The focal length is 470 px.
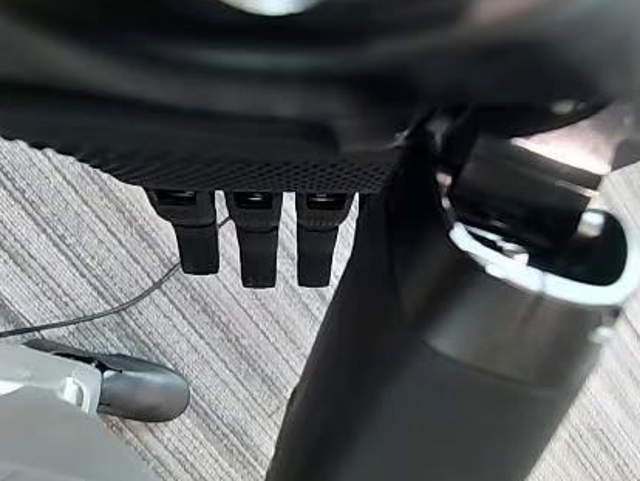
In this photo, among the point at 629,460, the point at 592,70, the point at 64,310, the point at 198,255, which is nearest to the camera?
the point at 592,70

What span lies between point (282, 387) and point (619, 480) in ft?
1.981

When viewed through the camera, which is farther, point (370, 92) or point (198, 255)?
point (198, 255)

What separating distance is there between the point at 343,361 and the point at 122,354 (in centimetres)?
54.7

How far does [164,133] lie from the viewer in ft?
0.201

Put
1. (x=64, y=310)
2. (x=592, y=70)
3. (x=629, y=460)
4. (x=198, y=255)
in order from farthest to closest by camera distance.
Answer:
1. (x=629, y=460)
2. (x=64, y=310)
3. (x=198, y=255)
4. (x=592, y=70)

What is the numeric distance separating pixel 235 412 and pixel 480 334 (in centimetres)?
60.4

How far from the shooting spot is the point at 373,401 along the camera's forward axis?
5.9 centimetres

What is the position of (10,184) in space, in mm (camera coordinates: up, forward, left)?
(65, 546, 364)

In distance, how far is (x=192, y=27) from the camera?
0.049 meters

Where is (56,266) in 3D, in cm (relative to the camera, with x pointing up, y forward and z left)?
(-3.2, 55.2, 31.6)

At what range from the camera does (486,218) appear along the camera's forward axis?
0.206 feet

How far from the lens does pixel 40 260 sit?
0.548m

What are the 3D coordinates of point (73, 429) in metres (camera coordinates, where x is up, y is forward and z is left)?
(-0.060, 0.142, 0.078)

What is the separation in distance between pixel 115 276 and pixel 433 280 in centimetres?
57.9

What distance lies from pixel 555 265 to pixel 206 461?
0.622 m

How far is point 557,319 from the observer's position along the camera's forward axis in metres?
0.052

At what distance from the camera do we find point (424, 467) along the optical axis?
6.0 cm

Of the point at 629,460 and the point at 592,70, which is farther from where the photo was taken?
the point at 629,460

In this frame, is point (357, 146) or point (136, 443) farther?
point (136, 443)

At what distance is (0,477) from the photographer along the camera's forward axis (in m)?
0.118

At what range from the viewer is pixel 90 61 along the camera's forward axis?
1.97 inches

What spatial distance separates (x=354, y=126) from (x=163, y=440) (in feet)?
1.998
